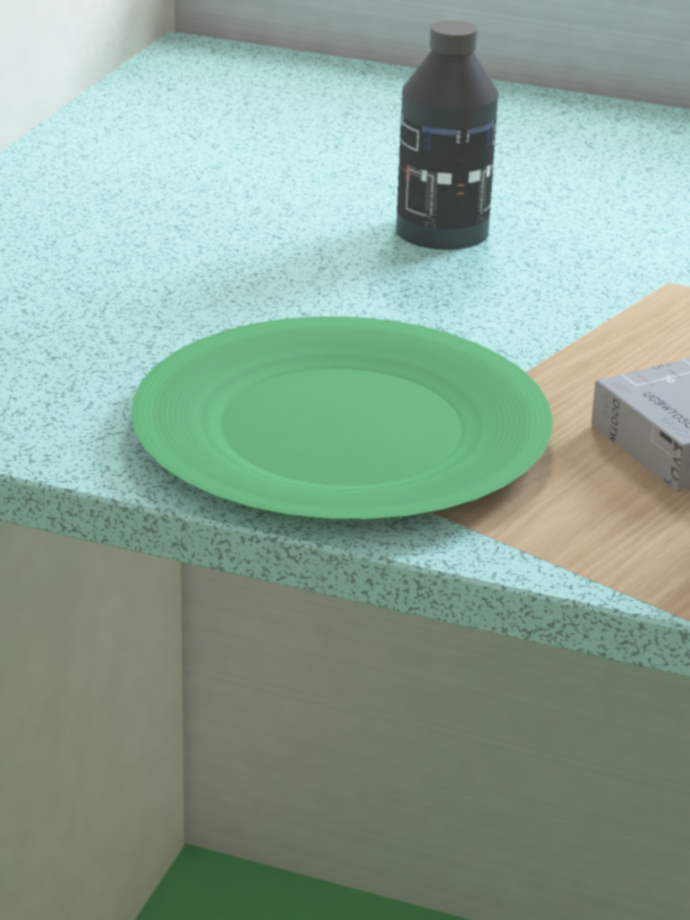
Between the plate located at (341, 417) and point (343, 683), which is at greater depth?
point (343, 683)
Which is nearer in depth, point (641, 437) or the bottle located at (446, 144)?
point (641, 437)
distance from camera to point (393, 409)? Answer in feet.
approx. 3.9 feet
Of point (453, 667) and point (661, 635), which is a longer way from the camera?
point (453, 667)
